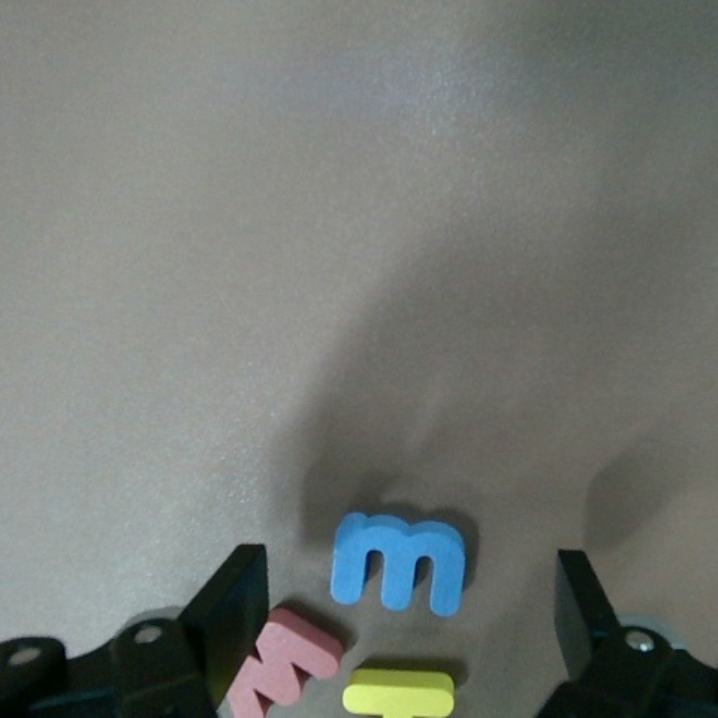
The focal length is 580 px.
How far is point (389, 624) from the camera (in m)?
0.167
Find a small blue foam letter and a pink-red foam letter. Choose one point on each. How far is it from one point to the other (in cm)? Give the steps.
Small blue foam letter: at (398, 560), depth: about 15.7 cm
Pink-red foam letter: at (286, 663), depth: about 16.1 cm
Offset across the image: about 4.4 cm
Depth offset = 16.1 - 15.7 = 0.4 cm
Distance = sqrt(offset across the image^2 + depth offset^2) = sqrt(4.4^2 + 0.4^2) = 4.4 cm
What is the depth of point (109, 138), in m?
0.153
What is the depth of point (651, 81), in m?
0.148
